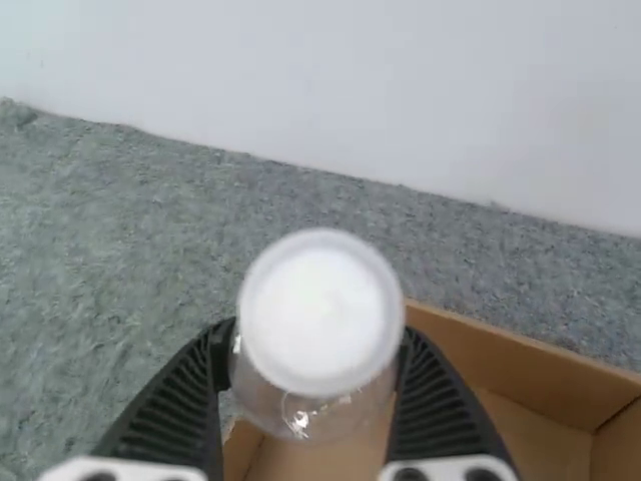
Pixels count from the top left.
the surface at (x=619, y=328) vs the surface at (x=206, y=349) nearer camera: surface at (x=206, y=349)
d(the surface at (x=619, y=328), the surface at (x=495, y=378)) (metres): 0.103
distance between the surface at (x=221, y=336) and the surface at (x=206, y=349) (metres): 0.005
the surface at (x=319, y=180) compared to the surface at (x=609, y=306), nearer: surface at (x=609, y=306)
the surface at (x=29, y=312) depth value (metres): 0.272
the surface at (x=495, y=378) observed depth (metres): 0.235
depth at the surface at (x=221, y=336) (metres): 0.109
